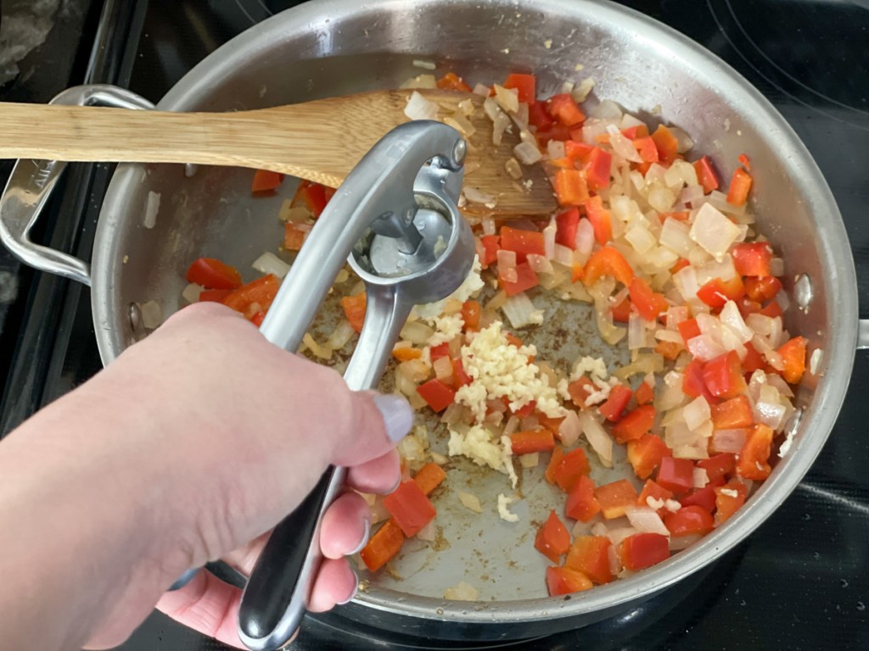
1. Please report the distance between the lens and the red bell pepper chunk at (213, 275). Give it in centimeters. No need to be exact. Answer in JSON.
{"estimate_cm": 46}
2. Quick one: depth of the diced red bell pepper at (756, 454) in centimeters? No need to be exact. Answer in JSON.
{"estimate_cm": 42}
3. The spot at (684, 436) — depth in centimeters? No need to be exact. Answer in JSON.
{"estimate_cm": 44}
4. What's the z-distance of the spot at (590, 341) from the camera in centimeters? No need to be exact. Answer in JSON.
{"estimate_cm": 47}
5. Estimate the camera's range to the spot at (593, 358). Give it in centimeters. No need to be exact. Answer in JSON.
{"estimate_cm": 46}
